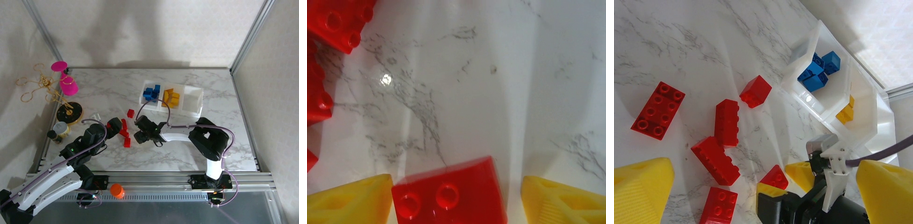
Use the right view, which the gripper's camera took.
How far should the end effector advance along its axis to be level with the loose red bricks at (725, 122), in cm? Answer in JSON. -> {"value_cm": 13.2}
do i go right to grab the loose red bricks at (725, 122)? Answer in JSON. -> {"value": false}
